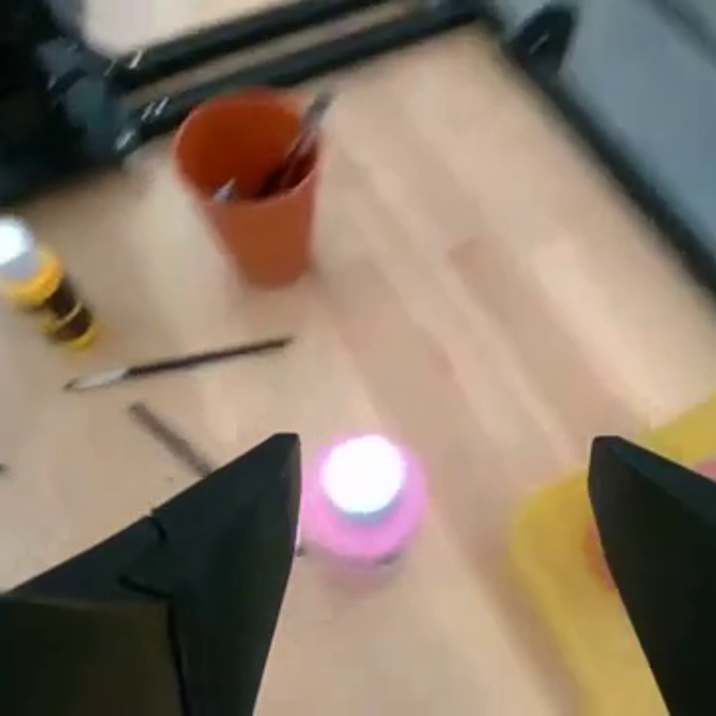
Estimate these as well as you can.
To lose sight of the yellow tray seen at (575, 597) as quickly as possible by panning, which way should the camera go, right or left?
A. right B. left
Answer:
B.
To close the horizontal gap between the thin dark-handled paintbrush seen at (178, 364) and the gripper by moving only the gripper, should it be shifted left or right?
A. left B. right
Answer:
A.
